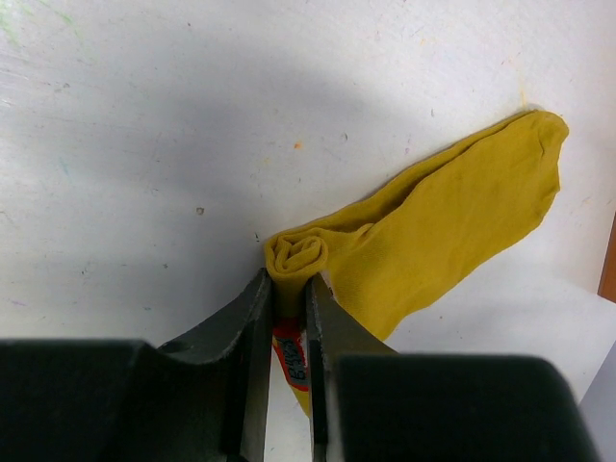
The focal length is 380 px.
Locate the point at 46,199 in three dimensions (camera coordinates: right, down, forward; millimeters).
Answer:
(-74, -10, 106)

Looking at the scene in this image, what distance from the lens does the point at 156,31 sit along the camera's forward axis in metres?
0.10

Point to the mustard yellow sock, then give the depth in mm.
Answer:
(452, 221), 196 mm

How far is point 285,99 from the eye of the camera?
132 millimetres

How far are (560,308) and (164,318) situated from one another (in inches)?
14.15

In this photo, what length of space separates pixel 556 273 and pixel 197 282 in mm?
305

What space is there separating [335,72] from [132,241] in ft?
0.31

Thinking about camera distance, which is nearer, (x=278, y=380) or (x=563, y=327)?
(x=278, y=380)

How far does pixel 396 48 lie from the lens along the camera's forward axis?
5.85 inches

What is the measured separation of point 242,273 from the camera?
15.0cm

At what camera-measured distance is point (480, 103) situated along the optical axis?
0.19 m

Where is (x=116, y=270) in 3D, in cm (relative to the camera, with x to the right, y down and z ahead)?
(-6.3, 1.2, 12.4)

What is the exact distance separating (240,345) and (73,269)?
2.86 inches

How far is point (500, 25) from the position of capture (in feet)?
0.57

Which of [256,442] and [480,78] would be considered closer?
[256,442]

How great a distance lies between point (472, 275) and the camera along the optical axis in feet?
0.79

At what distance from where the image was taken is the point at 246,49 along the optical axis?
0.12 m

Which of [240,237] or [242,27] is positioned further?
[240,237]
